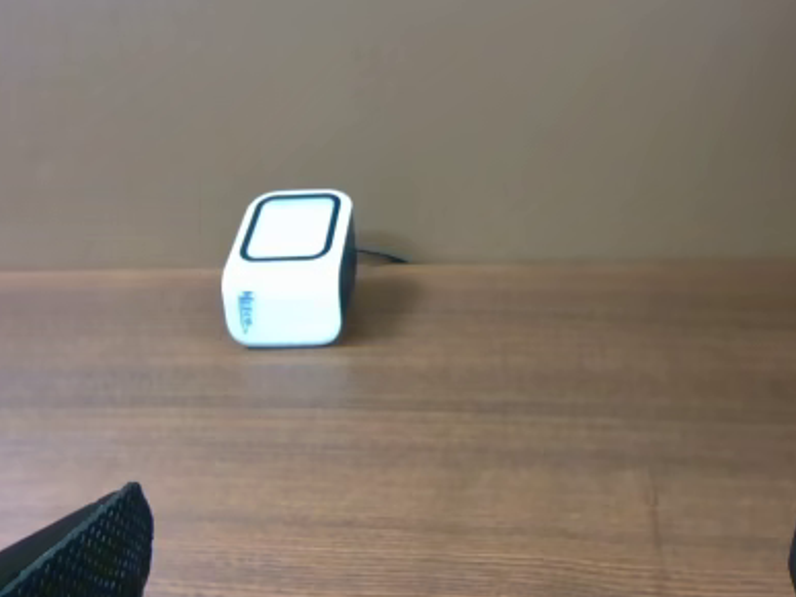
1. how far from the white barcode scanner at 288,271 are the gripper tips right now
In cm, please.
42.3
